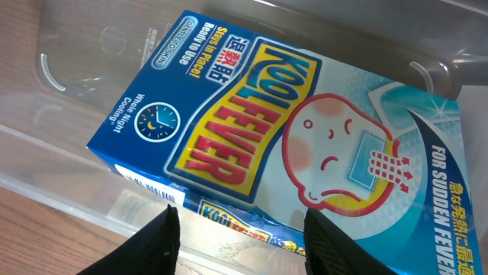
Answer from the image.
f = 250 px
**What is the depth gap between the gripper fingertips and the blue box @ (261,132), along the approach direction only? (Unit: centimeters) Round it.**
5 centimeters.

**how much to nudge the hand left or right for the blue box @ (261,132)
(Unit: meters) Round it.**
Right by 0.01 meters.

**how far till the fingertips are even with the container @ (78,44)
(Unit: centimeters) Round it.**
13 centimeters.

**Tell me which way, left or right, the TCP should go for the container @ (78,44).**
Left.

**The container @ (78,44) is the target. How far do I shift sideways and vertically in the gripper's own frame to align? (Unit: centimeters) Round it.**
Left by 12 centimeters, then up by 6 centimeters.

